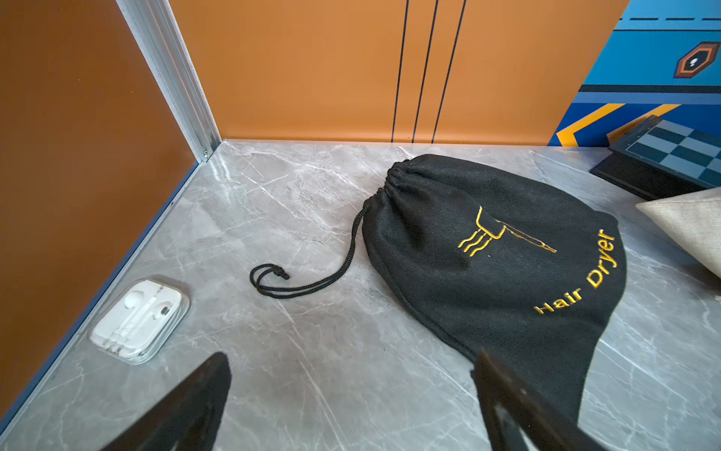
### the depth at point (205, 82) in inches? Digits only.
16.1

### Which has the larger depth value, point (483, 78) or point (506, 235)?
point (483, 78)

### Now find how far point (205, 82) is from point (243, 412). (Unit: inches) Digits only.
17.3

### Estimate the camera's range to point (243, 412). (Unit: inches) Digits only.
7.4

